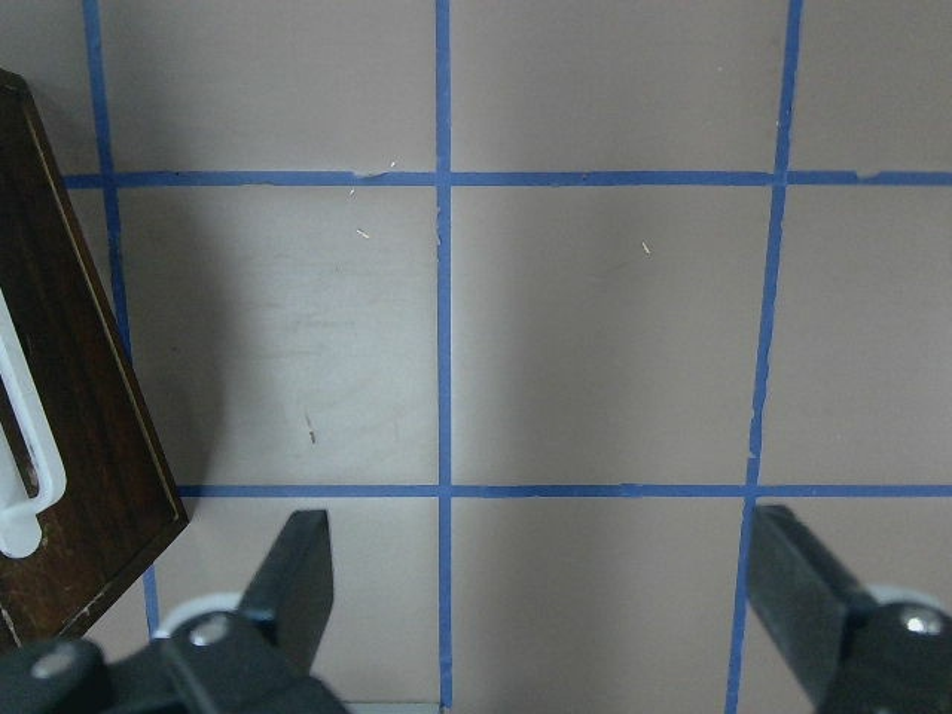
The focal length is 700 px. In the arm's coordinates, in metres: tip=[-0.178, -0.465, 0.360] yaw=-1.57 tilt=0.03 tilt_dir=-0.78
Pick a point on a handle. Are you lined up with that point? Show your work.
Handle: at (21, 534)
Where the gripper would land: (506, 316)
Gap right in the picture ≈ -0.258 m
Gap up in the picture ≈ -0.090 m
Picture right, in the arm's axes = (cos(yaw), sin(yaw)) = (cos(-1.57), sin(-1.57)) = (0.001, -1.000)
Picture up, in the arm's axes = (-sin(yaw), cos(yaw)) = (1.000, 0.001)
Move = gap right × picture right + gap up × picture up = -0.258 × (0.001, -1.000) + (-0.090) × (1.000, 0.001) = (-0.090, 0.258) m
Target = tip + move = (-0.178, -0.465) + (-0.090, 0.258) = (-0.268, -0.207) m
Distance to move = √((-0.090)² + 0.258²) = 0.273 m
Lined up (within 0.02 m)? 0.273 ≥ 0.02, so no
